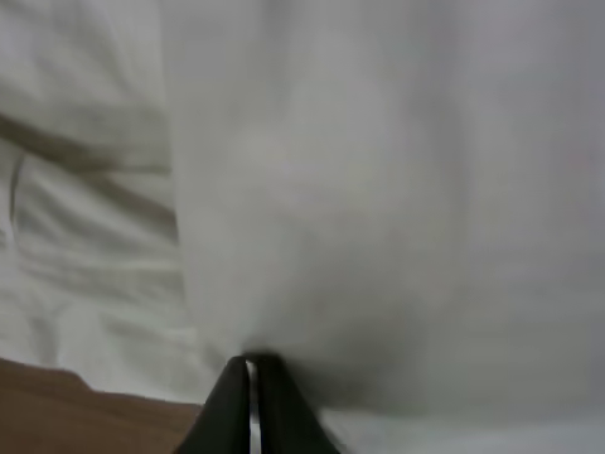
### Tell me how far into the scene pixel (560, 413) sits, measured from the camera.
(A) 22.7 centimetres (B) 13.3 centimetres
B

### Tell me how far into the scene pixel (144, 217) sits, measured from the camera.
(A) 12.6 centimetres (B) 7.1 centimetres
A

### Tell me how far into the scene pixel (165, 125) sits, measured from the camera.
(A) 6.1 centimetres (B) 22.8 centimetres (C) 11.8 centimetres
C

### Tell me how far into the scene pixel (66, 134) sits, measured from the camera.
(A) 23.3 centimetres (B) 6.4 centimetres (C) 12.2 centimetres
C

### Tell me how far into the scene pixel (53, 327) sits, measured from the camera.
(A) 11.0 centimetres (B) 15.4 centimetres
B

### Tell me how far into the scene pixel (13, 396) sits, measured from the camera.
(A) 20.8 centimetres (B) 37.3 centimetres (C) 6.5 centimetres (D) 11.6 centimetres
A

